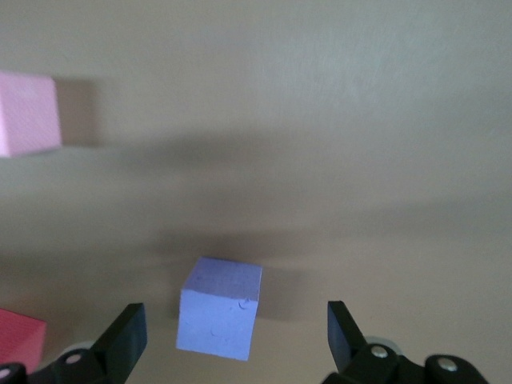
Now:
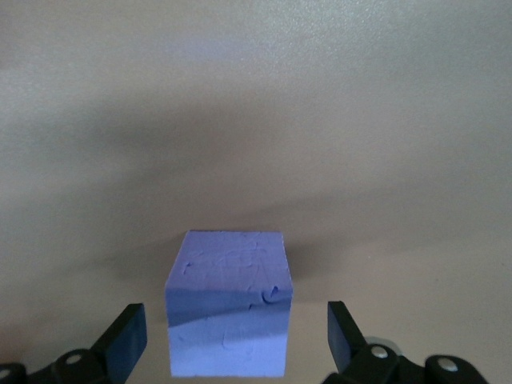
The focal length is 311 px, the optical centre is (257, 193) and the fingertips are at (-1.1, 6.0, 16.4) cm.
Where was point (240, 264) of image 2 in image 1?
[229, 283]
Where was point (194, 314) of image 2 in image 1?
[197, 309]
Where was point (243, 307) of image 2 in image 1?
[226, 309]
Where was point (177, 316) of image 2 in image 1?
[186, 308]
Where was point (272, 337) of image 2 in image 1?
[242, 331]
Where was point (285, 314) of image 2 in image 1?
[251, 317]
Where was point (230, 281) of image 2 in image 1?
[221, 292]
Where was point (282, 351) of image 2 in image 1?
[248, 342]
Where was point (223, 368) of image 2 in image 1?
[209, 348]
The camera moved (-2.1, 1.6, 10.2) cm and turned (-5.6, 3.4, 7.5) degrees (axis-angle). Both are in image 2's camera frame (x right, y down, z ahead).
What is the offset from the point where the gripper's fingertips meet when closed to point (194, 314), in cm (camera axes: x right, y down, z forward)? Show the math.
In image 1: (197, 309)
Lens distortion: small
Without the rotation = (197, 309) rotated by (5.6, -3.4, -7.5) degrees = (193, 284)
Parallax in y = 284 - 314 = -30 px
Pixels from centre = 284 - 193 = 91 px
Depth = (focal length · move down - pixels from centre · move ahead) / parallax = (311 · 1.6 - 91 · 10.2) / (-30) = (497.6 - 928.2) / (-30) = -430.6 / (-30) = 14.4 cm
Right of the camera = (x - centre x) · depth / focal length = (194 - 257) · 14.4 / 311 = -2.9 cm
Down from the camera = (y - centre y) · depth / focal length = (314 - 193) · 14.4 / 311 = 5.6 cm
From the fingertips = (right, down, depth) - fingertips = (-2.9, 5.6, 14.4) - (-1.1, 6.0, 16.4) = (-1.8, -0.4, -2.0) cm
Between the fingers? yes
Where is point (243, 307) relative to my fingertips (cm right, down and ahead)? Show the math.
In image 1: (226, 309)
Lens distortion: small
Without the rotation = (226, 309) rotated by (5.6, -3.4, -7.5) degrees = (222, 280)
Parallax in y = 280 - 307 = -27 px
Pixels from centre = 280 - 193 = 87 px
Depth = (focal length · move down - pixels from centre · move ahead) / parallax = (311 · 1.6 - 87 · 10.2) / (-27) = (497.6 - 887.4) / (-27) = -389.8 / (-27) = 14.4 cm
Right of the camera = (x - centre x) · depth / focal length = (243 - 257) · 14.4 / 311 = -0.6 cm
Down from the camera = (y - centre y) · depth / focal length = (307 - 193) · 14.4 / 311 = 5.3 cm
From the fingertips = (right, down, depth) - fingertips = (-0.6, 5.3, 14.4) - (-1.1, 6.0, 16.4) = (0.5, -0.7, -2.0) cm
Between the fingers? yes
